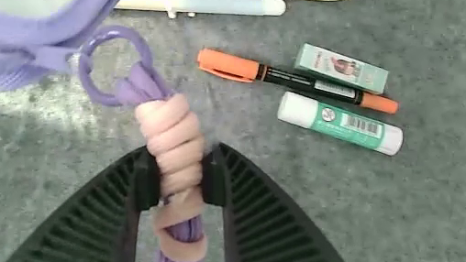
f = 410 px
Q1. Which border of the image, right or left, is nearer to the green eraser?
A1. right

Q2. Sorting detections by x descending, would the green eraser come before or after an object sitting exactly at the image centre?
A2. before

